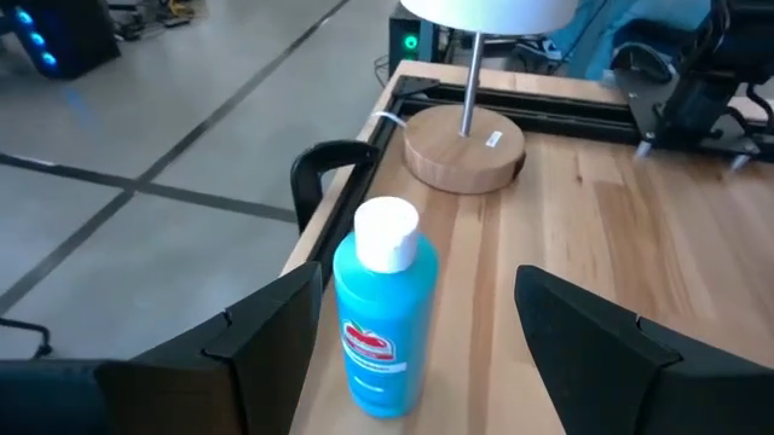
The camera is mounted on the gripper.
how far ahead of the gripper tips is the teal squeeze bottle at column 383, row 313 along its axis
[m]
approximately 0.052 meters
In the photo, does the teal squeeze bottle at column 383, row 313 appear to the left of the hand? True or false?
true
